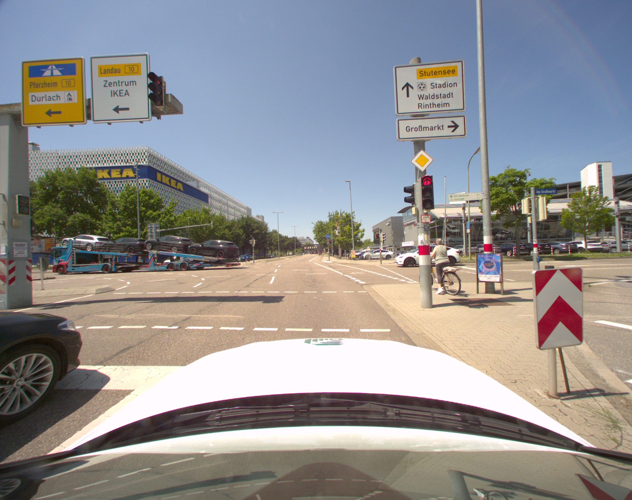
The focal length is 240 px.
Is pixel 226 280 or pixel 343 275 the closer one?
pixel 226 280

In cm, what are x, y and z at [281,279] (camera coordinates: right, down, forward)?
(-201, 159, 1230)

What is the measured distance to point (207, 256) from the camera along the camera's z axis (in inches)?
887

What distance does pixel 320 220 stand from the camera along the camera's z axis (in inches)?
2592

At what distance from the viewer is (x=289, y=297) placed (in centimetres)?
750

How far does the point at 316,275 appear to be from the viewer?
14.2m

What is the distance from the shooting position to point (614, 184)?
78239 mm

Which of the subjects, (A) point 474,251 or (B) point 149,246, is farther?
(A) point 474,251

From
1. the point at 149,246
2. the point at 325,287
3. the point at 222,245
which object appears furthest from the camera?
the point at 149,246

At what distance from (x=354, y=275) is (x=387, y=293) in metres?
5.56

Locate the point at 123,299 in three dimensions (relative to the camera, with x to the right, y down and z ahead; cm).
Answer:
(-652, 168, 785)

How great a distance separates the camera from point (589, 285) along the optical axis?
26.7 ft

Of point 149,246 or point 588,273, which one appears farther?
point 149,246

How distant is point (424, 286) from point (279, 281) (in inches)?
260

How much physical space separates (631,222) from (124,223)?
9040 centimetres

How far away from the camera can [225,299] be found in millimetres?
7524

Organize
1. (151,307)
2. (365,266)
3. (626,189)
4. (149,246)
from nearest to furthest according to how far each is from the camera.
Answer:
(151,307) < (365,266) < (149,246) < (626,189)

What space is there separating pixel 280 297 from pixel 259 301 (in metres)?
0.85

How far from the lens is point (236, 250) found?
2160 centimetres

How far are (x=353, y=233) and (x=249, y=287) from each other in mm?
21950

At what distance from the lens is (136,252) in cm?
2335

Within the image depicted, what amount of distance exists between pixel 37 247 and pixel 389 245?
2974 inches

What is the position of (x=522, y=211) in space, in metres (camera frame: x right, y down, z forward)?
(7.38, -1.35, 8.66)
